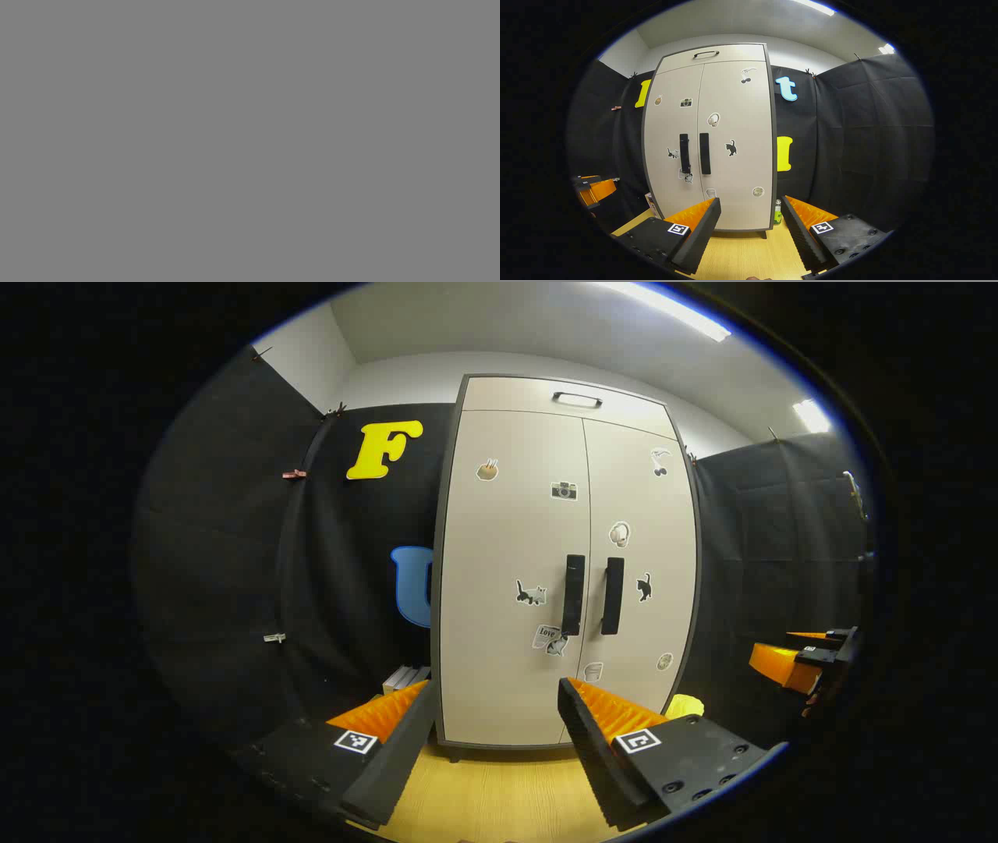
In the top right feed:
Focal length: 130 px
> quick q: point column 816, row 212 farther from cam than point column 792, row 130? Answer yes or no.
No.
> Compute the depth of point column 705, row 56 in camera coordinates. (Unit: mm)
380 millimeters.
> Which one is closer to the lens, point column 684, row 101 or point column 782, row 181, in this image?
Point column 684, row 101.
